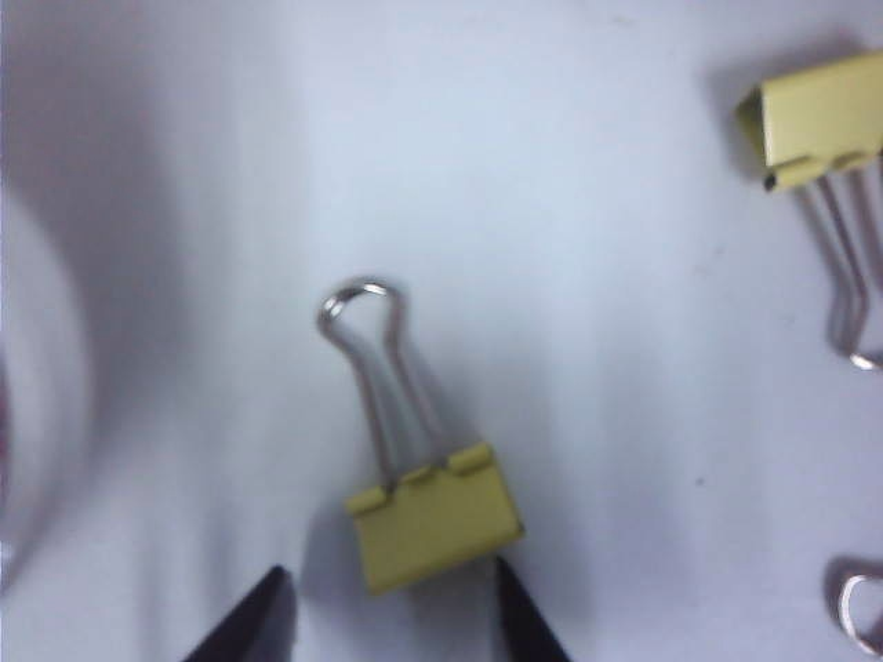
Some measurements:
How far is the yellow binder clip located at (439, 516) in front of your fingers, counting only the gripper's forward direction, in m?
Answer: about 0.006 metres
